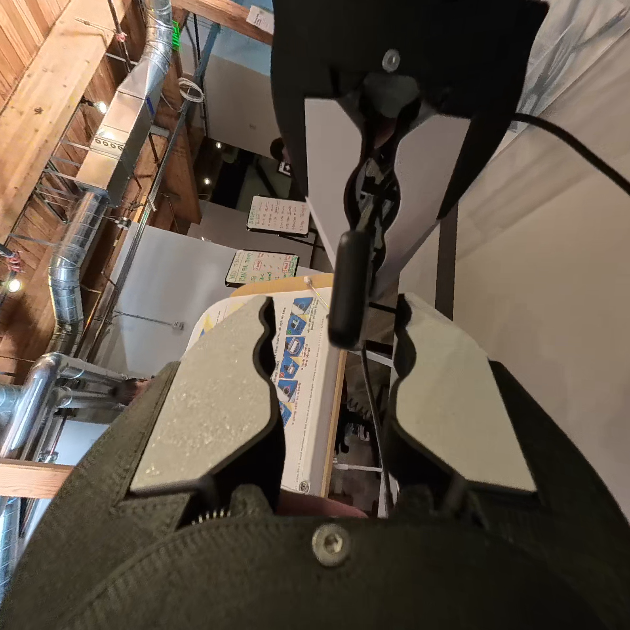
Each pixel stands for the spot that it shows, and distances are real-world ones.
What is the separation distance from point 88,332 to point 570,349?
478.1 centimetres

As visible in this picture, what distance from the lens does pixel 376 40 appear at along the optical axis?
0.11 meters

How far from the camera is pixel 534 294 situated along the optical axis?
310 mm

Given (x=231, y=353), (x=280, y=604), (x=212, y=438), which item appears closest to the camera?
(x=280, y=604)

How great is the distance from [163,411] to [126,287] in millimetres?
5104

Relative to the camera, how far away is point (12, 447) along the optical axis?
235.6cm

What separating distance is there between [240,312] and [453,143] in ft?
0.34

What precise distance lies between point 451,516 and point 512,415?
2.7cm

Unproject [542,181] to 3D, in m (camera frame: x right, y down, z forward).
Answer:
(0.247, -0.143, 0.334)

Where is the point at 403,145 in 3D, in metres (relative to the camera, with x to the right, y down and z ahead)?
(0.036, -0.068, 0.128)

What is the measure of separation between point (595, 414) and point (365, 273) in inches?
9.82

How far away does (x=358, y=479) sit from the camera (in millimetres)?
2525

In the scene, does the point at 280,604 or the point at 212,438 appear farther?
the point at 212,438

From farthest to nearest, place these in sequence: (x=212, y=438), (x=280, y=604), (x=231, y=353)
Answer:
(x=231, y=353), (x=212, y=438), (x=280, y=604)

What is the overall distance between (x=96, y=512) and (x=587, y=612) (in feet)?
0.26

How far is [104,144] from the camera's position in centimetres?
320.3

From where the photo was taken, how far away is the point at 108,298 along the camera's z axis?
416.1 centimetres

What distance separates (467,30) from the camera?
9.9cm

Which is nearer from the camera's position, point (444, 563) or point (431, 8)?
point (444, 563)

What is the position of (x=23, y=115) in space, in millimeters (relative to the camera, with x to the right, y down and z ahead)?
(-2431, -1657, 2881)

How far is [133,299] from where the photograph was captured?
4477 millimetres

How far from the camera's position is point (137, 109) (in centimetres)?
339.0
